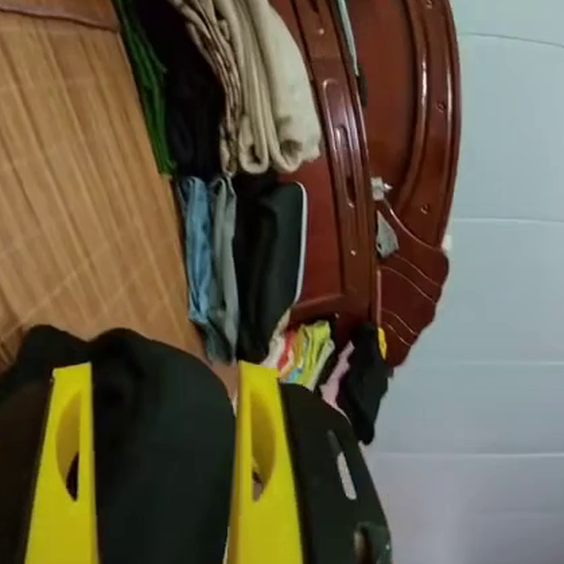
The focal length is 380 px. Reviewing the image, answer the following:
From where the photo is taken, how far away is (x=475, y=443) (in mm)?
1628

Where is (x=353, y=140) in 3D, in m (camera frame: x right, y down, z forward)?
(0.188, -0.349, 0.953)

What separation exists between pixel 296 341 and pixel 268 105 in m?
0.73

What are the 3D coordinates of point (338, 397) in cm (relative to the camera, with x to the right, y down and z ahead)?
(16.0, 29.7, 100.3)

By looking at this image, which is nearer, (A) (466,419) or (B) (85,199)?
(B) (85,199)

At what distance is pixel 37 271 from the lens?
273 millimetres

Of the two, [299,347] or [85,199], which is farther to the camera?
[299,347]

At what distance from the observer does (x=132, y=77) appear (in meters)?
0.49

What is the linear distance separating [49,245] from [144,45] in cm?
36.9

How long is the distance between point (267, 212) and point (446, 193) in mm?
777

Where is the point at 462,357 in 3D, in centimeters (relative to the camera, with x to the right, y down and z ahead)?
(71.3, 24.9, 143.4)

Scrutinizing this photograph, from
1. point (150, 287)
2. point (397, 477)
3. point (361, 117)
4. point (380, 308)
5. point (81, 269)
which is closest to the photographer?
point (81, 269)

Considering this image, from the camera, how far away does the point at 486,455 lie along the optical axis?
5.428 ft

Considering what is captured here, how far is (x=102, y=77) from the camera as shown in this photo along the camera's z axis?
0.41 metres

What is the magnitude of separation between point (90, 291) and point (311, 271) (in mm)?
759

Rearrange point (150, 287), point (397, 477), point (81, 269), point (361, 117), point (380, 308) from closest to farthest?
point (81, 269)
point (150, 287)
point (361, 117)
point (380, 308)
point (397, 477)

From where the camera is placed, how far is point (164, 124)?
0.53m

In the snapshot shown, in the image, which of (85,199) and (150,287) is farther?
(150,287)

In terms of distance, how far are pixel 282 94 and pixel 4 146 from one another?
0.37 m

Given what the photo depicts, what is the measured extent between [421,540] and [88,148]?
2.65 m

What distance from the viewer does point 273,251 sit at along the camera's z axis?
57.9cm

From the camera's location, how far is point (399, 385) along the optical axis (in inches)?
60.25

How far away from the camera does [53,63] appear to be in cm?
31.7
